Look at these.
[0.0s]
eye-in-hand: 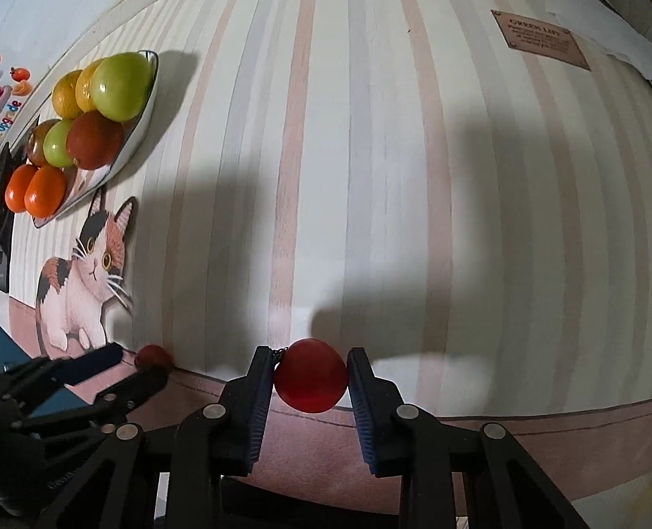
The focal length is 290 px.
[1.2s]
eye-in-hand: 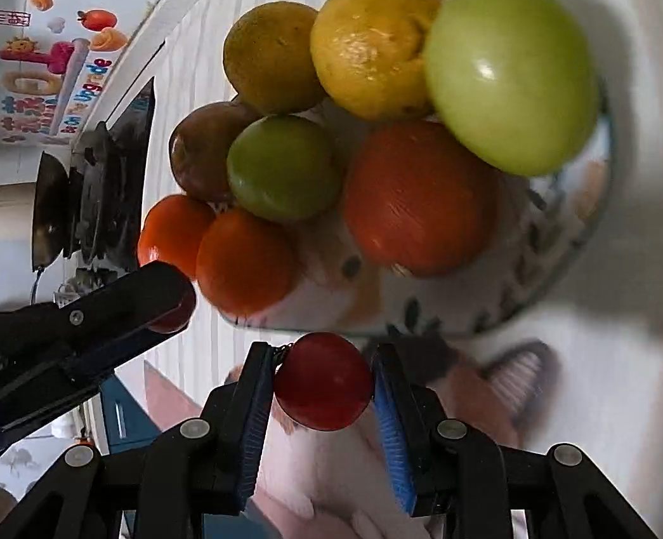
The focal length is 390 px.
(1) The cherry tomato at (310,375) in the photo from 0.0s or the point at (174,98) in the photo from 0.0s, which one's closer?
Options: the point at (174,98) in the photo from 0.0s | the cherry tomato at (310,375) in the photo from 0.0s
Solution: the cherry tomato at (310,375) in the photo from 0.0s
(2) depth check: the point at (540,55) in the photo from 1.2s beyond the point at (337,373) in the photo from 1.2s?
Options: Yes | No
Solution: No
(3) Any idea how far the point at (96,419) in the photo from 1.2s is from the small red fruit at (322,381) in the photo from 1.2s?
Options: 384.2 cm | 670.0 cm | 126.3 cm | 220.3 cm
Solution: 126.3 cm
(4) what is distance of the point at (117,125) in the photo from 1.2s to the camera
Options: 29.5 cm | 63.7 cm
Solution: 63.7 cm
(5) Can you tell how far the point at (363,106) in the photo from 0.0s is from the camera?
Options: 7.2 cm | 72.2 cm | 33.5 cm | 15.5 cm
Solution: 15.5 cm
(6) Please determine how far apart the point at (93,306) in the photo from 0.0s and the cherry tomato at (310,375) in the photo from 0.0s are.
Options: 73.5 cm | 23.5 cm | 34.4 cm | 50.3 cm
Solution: 23.5 cm
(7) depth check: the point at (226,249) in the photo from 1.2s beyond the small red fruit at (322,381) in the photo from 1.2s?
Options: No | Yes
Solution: Yes
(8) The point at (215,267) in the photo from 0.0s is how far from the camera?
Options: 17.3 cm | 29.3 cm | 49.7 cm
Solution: 17.3 cm
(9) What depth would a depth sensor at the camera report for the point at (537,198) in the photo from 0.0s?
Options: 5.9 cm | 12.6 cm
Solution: 12.6 cm
